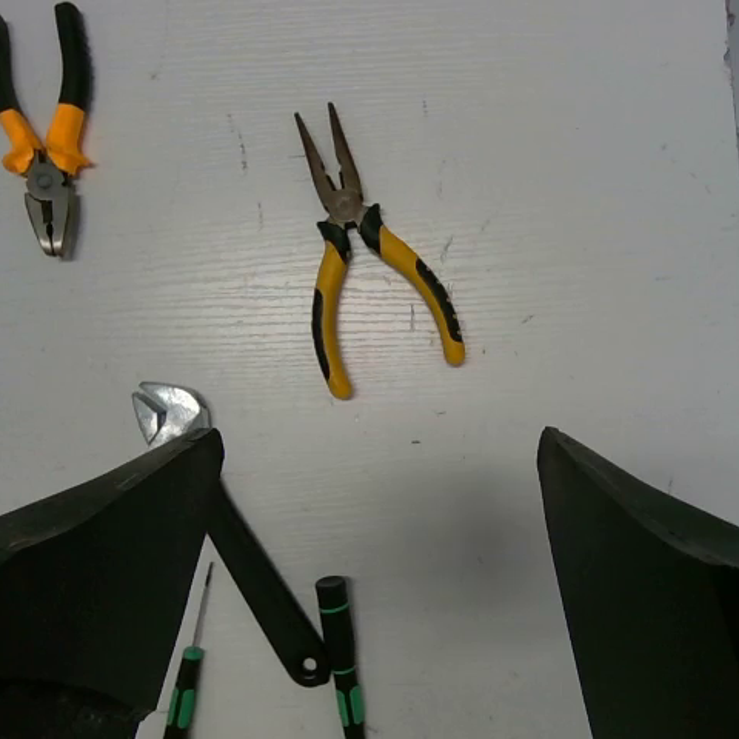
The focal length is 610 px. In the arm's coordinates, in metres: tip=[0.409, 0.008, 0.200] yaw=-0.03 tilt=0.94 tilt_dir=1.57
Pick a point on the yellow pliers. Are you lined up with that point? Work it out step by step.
Yellow pliers: pixel (331, 299)
Spot straight below the gripper: (407, 425)
Gap right in the image ≈ -0.040 m
Gap up in the image ≈ 0.067 m
Image right, in the arm's axes = (cos(yaw), sin(yaw)) = (cos(-0.03), sin(-0.03)) = (1.000, -0.030)
Image up, in the arm's axes = (-sin(yaw), cos(yaw)) = (0.030, 1.000)
Move = gap right · image right + gap up · image up = -0.040 · (1.000, -0.030) + 0.067 · (0.030, 1.000) = (-0.038, 0.068) m
Goal = tip + move = (0.409, 0.008) + (-0.038, 0.068) = (0.371, 0.076) m
Length of the move = √((-0.038)² + 0.068²) = 0.078 m
Lined up (within 0.02 m)? 0.078 ≥ 0.02, so no
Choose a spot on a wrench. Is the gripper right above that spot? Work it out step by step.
Wrench: pixel (242, 555)
Spot straight below the gripper: (407, 425)
Gap right in the image ≈ -0.090 m
Gap up in the image ≈ -0.072 m
Image right, in the arm's axes = (cos(yaw), sin(yaw)) = (cos(-0.03), sin(-0.03)) = (1.000, -0.030)
Image up, in the arm's axes = (-sin(yaw), cos(yaw)) = (0.030, 1.000)
Move = gap right · image right + gap up · image up = -0.090 · (1.000, -0.030) + (-0.072) · (0.030, 1.000) = (-0.092, -0.069) m
Goal = tip + move = (0.409, 0.008) + (-0.092, -0.069) = (0.317, -0.061) m
Length of the move = √((-0.092)² + (-0.069)²) = 0.115 m
Lined up (within 0.02 m)? 0.115 ≥ 0.02, so no
